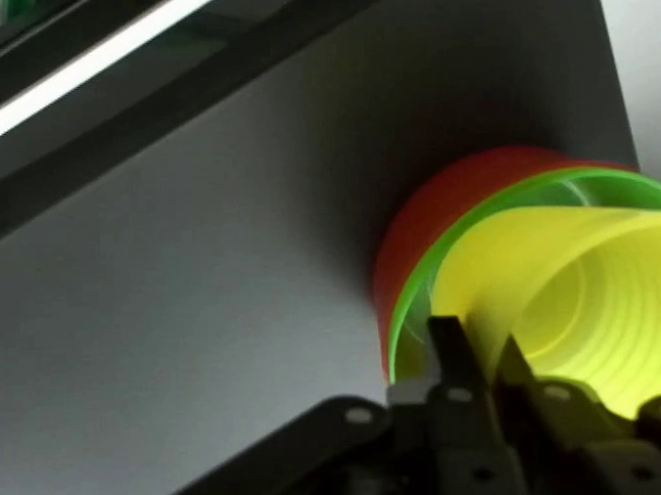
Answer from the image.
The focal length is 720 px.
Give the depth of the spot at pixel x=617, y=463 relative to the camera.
roughly 9.8 cm

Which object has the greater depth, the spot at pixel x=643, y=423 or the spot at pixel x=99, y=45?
the spot at pixel x=99, y=45

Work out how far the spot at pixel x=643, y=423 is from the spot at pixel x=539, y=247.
roughly 5.2 cm

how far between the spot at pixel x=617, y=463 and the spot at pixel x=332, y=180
roughly 17.6 cm

